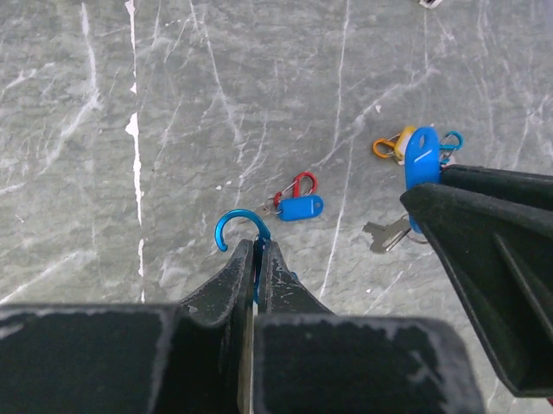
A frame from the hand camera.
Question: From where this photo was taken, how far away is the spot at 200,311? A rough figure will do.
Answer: ~0.08 metres

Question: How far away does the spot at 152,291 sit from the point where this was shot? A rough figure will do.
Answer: ~0.28 metres

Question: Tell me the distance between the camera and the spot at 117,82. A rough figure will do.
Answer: ~0.30 metres

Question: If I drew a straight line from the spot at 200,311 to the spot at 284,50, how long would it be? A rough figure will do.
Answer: ~0.35 metres

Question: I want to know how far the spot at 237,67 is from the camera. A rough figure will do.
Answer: ~0.34 metres

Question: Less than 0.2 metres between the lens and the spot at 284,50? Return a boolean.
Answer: false

